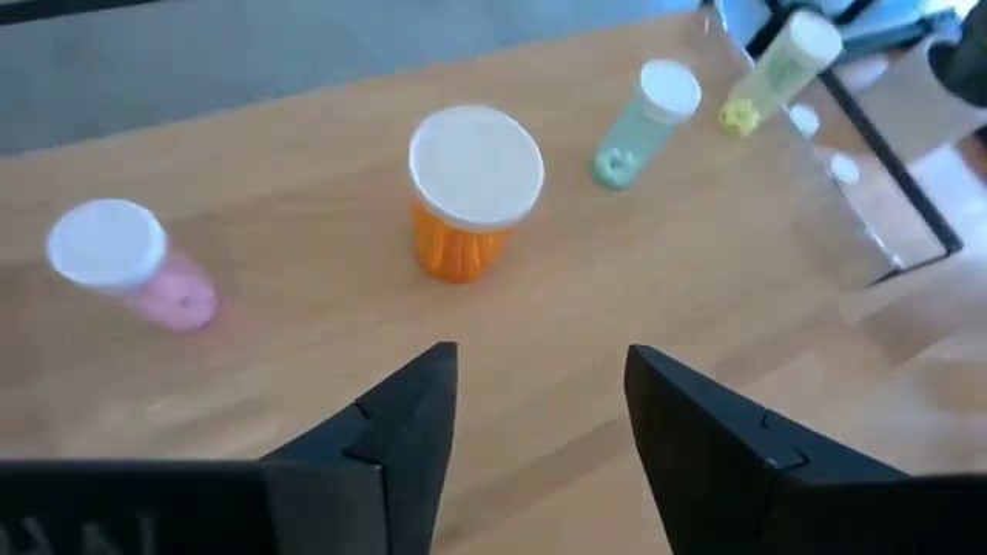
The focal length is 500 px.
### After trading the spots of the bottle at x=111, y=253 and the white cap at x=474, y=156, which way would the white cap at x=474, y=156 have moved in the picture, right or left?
Left

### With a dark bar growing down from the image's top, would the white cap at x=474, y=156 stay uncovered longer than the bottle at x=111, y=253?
No

